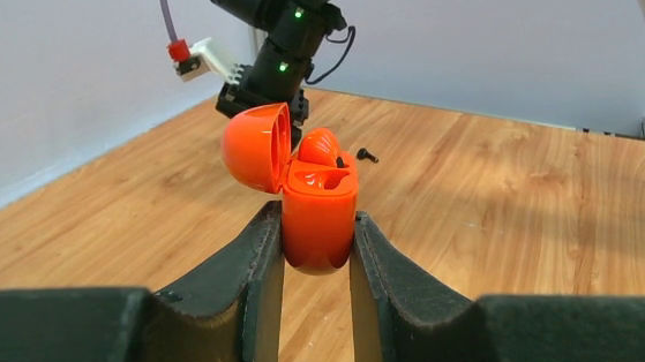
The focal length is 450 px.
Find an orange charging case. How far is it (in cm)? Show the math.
Location: (319, 189)
Endpoints: (255, 108), (349, 253)
Span in the image = √((349 − 255)² + (253 − 108)²) = 173 px
Physical span ≈ 4.8 cm
Distance = focal length × physical span / span in the image = 450 × 4.8 / 173 = 12.5 cm
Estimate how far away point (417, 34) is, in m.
0.821
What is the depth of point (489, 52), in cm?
77.2
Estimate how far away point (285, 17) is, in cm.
43.8
